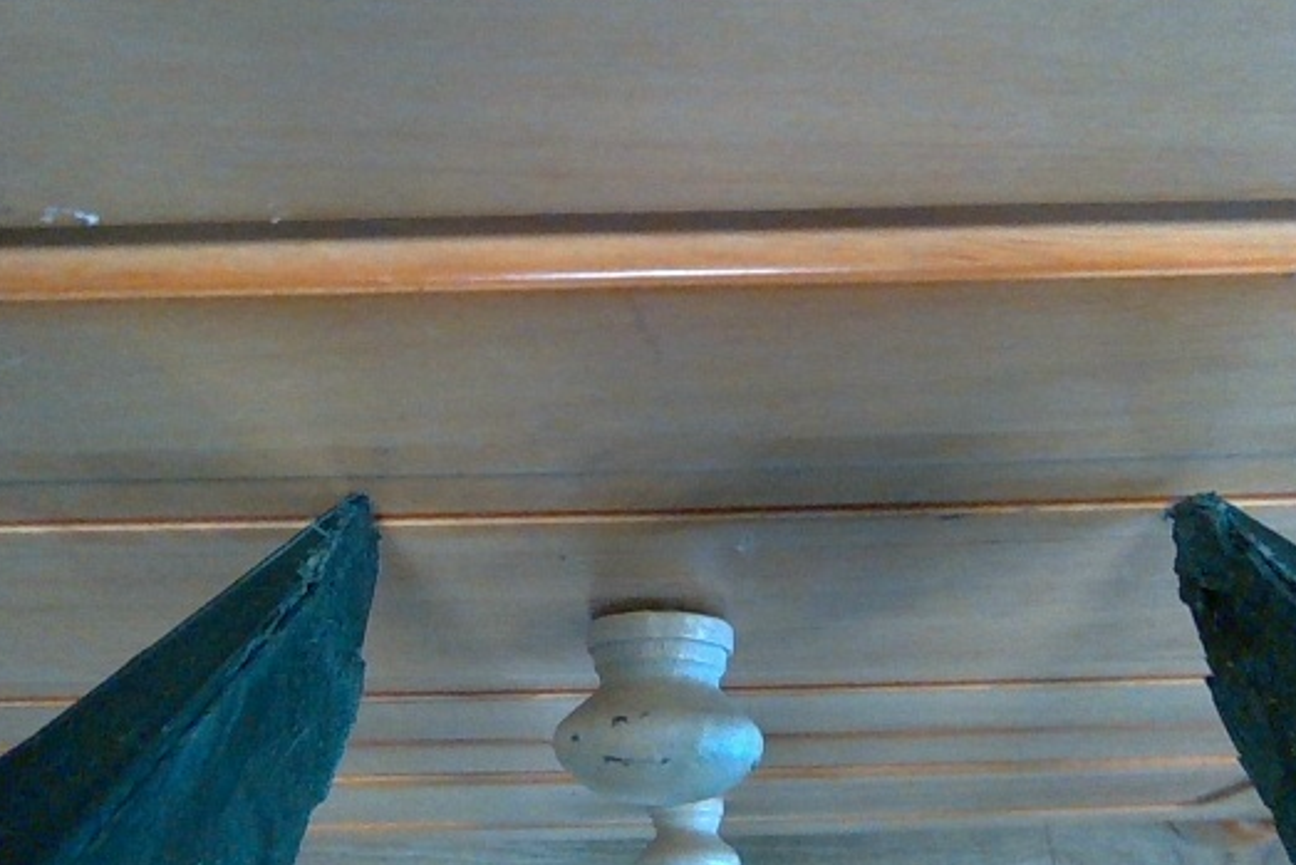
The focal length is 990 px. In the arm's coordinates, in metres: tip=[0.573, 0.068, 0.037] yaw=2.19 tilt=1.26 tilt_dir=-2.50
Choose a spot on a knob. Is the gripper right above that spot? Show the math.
Knob: at (657, 729)
Going straight down, the gripper lands at: (753, 513)
Error right in the image ≈ -0.011 m
Error up in the image ≈ -0.014 m
Image right, in the arm's axes = (cos(yaw), sin(yaw)) = (cos(2.19), sin(2.19)) = (-0.580, 0.814)
Image up, in the arm's axes = (-sin(yaw), cos(yaw)) = (-0.814, -0.580)
Move = error right × image right + error up × image up = -0.011 × (-0.580, 0.814) + (-0.014) × (-0.814, -0.580) = (0.018, -0.001) m
Target = tip + move = (0.573, 0.068) + (0.018, -0.001) = (0.591, 0.067) m
Distance to move = √(0.018² + (-0.001)²) = 0.018 m
Lined up (within 0.02 m)? 0.018 < 0.02, so yes
